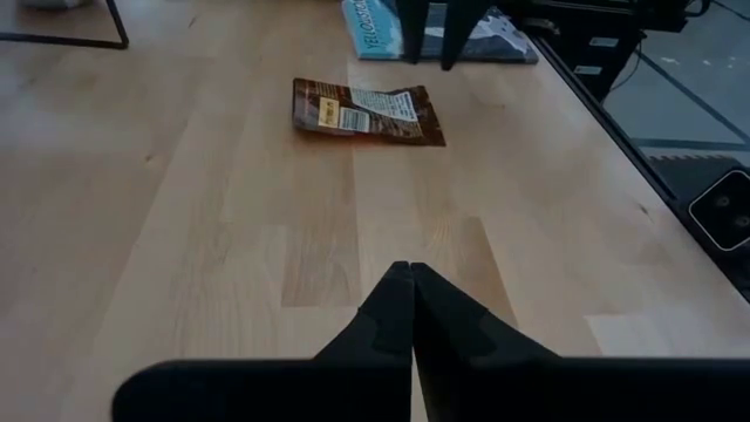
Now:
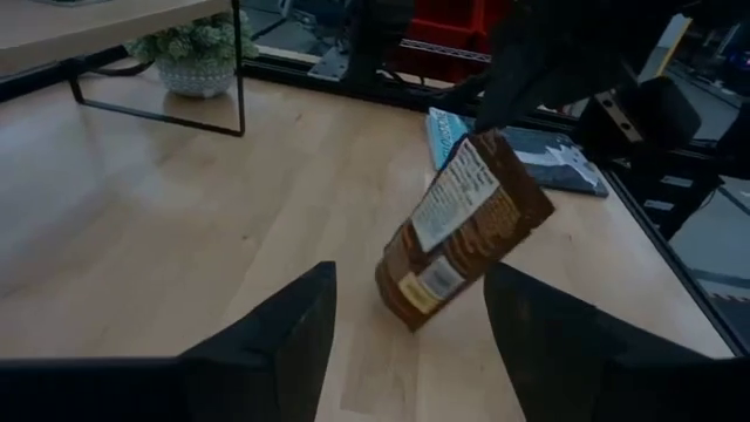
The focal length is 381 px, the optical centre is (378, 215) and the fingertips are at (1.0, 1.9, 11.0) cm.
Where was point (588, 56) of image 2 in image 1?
out of view
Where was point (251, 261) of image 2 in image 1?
[159, 184]
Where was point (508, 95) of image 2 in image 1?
out of view
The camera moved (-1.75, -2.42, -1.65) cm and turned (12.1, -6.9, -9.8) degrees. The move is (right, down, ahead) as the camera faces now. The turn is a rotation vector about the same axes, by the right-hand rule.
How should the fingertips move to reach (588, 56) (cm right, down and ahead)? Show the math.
Same point in image 1: out of view, so can't triangulate
Depth by eye ≈ 20.9 cm
Right of the camera ≈ 11.7 cm
Down from the camera ≈ -8.8 cm
From the fingertips = (right, down, depth) - fingertips = (11.7, -8.8, 20.9) - (1.0, 1.9, 11.0) = (10.7, -10.7, 9.9) cm
Between the fingers? no
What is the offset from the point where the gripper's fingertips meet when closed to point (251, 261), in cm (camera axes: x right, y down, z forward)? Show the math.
Same point in image 1: (159, 184)
Lens distortion: small
Without the rotation = (159, 184) rotated by (-12.1, 6.9, 9.8) degrees = (218, 233)
Disparity in x = 218 - 251 = -33 px
Pixels from centre = 218 - 378 = -160 px
Depth = (focal length * move right - pixels from centre * move ahead) / disparity = (381 * (-1.75) - (-160) * (-1.65)) / (-33) = (-666.75 - 264) / (-33) = -930.75 / (-33) = 28.2 cm
Right of the camera = (x - centre x) * depth / focal length = (251 - 378) * 28.2 / 381 = -9.4 cm
Down from the camera = (y - centre y) * depth / focal length = (261 - 215) * 28.2 / 381 = 3.4 cm
From the fingertips = (right, down, depth) - fingertips = (-9.4, 3.4, 28.2) - (1.0, 1.9, 11.0) = (-10.4, 1.5, 17.2) cm
Between the fingers? no
